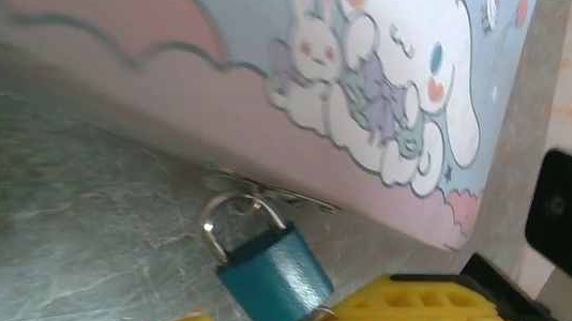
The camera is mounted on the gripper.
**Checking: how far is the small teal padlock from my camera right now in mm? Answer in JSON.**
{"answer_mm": 112}

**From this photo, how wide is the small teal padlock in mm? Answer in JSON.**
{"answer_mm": 24}

